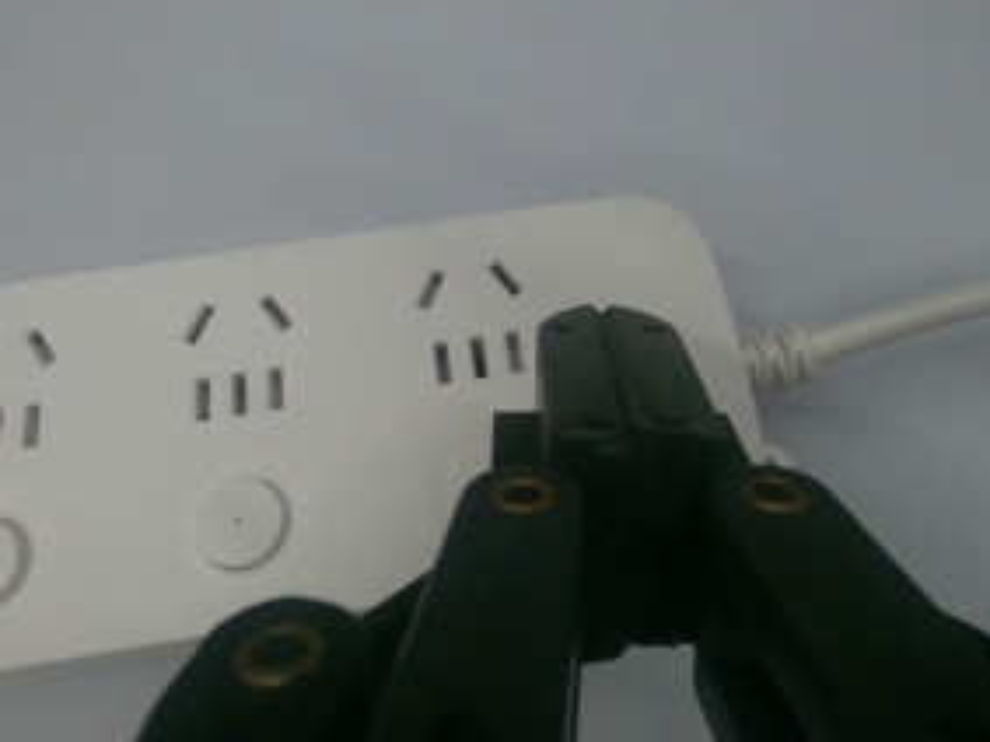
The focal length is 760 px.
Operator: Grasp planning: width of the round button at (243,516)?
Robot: 1.4 cm
